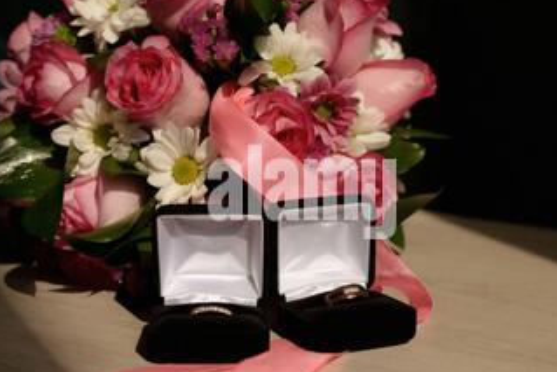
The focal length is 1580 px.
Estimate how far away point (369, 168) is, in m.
0.743
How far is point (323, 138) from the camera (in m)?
0.723
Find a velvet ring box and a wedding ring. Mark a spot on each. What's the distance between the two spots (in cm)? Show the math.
Velvet ring box: at (208, 289), depth ≈ 71.7 cm
Wedding ring: at (346, 294), depth ≈ 68.8 cm
Offset across the image ≈ 6.2 cm
Depth offset = 71.7 - 68.8 = 2.9 cm
Straight-line distance = √(offset across the image² + depth offset²) = √(6.2² + 2.9²) = 6.8 cm
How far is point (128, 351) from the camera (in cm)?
68.3
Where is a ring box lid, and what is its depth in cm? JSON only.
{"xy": [208, 257], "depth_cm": 72.5}
